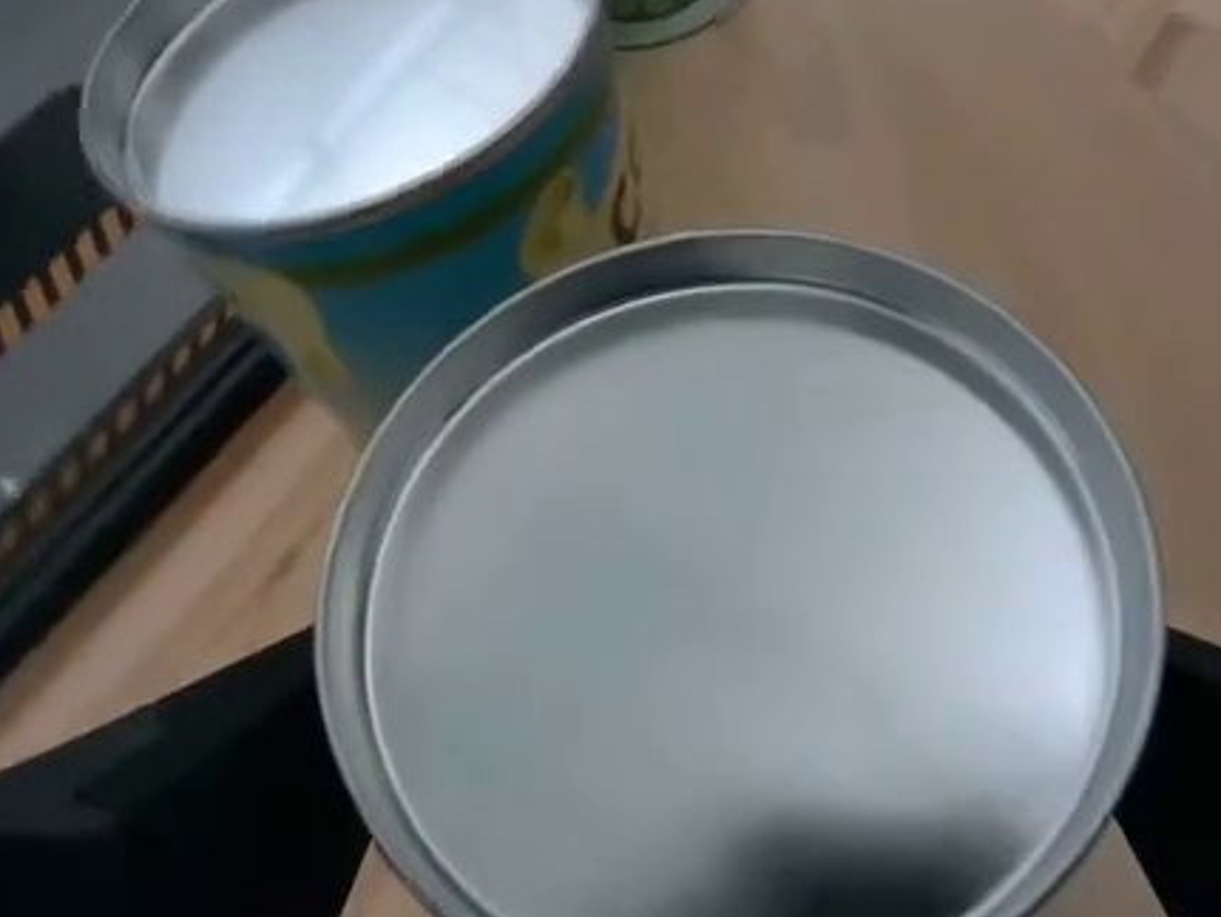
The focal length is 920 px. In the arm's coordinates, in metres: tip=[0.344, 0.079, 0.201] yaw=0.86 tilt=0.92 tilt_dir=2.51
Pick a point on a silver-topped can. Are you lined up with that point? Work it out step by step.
Silver-topped can: at (742, 597)
Spot straight below the gripper: (761, 651)
Offset right in the image: about -0.001 m
Offset up in the image: about -0.005 m (measured parallel to the ground, though from here the point appears above the landing spot)
Image right, in the arm's axes = (cos(yaw), sin(yaw)) = (cos(0.86), sin(0.86)) = (0.652, 0.758)
Image up, in the arm's axes = (-sin(yaw), cos(yaw)) = (-0.758, 0.652)
Move = offset right * image right + offset up * image up = -0.001 * (0.652, 0.758) + (-0.005) * (-0.758, 0.652) = (0.003, -0.004) m
Goal = tip + move = (0.344, 0.079) + (0.003, -0.004) = (0.347, 0.075) m
Distance to move = sqrt(0.003^2 + (-0.004)^2) = 0.005 m
Lined up (within 0.02 m)? 0.005 < 0.02, so yes
